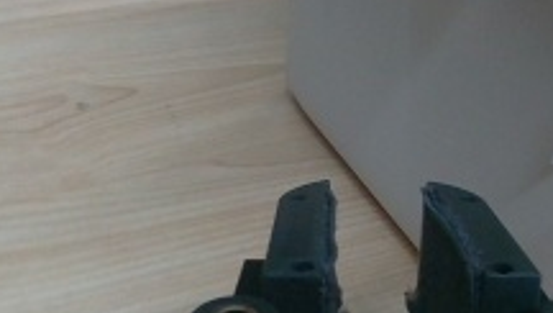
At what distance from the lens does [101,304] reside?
0.157 metres

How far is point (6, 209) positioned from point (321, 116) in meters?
0.110

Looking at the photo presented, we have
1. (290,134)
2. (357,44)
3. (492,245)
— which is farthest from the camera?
(290,134)

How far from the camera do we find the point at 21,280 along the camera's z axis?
161mm

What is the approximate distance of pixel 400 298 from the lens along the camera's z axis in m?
0.163

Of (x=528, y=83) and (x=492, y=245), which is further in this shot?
(x=528, y=83)

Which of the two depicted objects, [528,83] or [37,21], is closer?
[528,83]

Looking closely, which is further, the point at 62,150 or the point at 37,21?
the point at 37,21

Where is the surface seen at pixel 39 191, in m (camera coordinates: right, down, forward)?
(-0.076, 0.012, 0.188)

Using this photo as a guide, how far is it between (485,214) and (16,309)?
0.418ft

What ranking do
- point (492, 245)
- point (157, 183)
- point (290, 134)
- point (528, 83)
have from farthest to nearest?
point (290, 134), point (157, 183), point (528, 83), point (492, 245)

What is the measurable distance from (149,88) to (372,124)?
0.101 m

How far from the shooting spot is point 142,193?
190mm

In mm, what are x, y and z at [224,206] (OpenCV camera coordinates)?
(-17, 17, 188)

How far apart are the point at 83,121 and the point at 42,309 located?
0.270ft

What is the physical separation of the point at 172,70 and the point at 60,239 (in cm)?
9.7

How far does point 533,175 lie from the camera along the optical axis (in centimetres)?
11.9

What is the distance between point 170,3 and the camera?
0.945ft

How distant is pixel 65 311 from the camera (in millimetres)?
154

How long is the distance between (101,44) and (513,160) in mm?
191

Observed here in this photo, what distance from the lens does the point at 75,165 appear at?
19.8 centimetres

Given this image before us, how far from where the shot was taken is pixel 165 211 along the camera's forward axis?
18.4 centimetres

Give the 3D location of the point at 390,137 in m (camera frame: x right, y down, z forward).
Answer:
(0.035, -0.006, 0.169)
